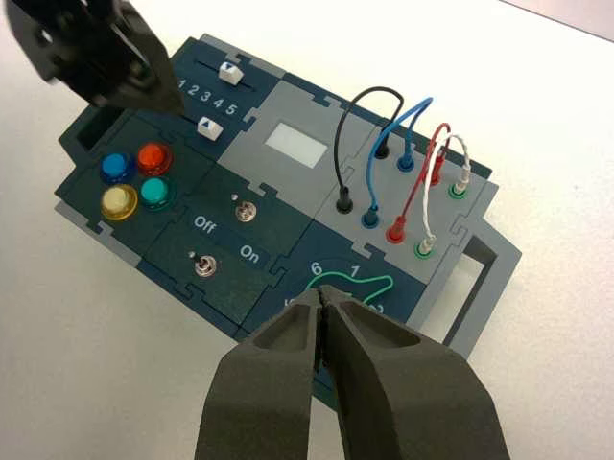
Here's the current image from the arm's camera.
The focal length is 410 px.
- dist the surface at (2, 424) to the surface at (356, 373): 438 millimetres.
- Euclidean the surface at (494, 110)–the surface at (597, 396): 285 millimetres.
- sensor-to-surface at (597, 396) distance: 340 millimetres.
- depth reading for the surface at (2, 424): 374 millimetres.
